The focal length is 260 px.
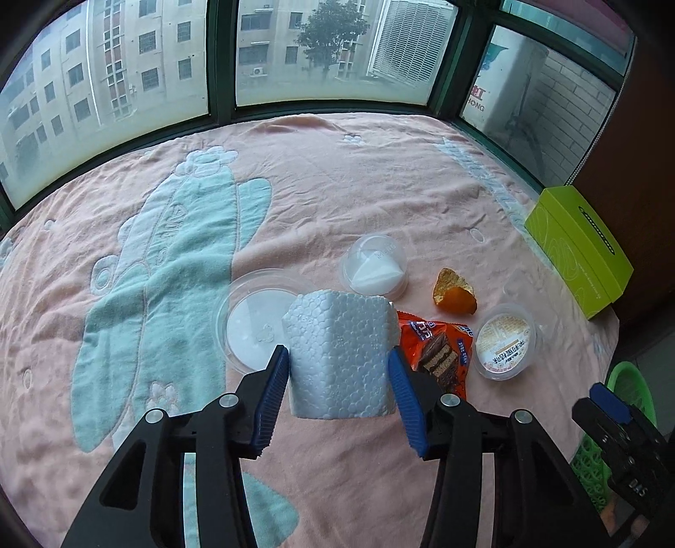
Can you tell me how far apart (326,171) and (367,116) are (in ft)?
0.97

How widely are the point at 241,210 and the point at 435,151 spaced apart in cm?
40.7

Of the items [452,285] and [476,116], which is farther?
[476,116]

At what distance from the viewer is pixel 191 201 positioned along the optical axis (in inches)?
11.00

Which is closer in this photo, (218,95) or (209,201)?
(209,201)

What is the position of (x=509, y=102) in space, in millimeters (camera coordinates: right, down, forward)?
(660, -704, 632)

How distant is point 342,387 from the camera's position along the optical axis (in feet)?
0.35

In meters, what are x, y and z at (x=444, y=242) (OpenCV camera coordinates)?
(0.132, -0.055, 0.298)

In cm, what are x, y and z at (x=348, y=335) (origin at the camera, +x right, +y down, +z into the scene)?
(0.5, 2.1, 11.3)

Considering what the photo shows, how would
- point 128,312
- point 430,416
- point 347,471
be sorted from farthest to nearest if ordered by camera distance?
point 128,312
point 347,471
point 430,416

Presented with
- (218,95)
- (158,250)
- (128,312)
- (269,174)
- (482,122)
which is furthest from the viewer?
(482,122)

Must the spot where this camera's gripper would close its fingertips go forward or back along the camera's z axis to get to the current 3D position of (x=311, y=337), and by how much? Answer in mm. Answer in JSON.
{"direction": "back", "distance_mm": 19}

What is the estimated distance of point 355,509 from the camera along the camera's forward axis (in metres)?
0.14

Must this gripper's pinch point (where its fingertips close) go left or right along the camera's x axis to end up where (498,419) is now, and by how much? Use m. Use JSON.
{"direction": "right", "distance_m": 0.055}

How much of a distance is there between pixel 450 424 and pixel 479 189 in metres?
0.45

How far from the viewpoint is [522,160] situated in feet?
2.76

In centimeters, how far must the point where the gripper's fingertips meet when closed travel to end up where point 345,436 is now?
8.5

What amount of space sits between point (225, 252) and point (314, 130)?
1.048ft

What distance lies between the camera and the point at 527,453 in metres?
0.05

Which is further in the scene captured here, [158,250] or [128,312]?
[158,250]

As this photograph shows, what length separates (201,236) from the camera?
0.25 metres

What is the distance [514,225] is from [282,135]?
16.99 inches

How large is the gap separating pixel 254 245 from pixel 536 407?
34.5 centimetres

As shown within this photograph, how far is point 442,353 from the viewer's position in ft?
0.60

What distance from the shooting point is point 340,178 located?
33.9 cm

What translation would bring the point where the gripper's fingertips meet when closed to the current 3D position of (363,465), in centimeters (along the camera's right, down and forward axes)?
(1.9, 9.6, 2.7)

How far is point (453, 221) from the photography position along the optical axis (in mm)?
324
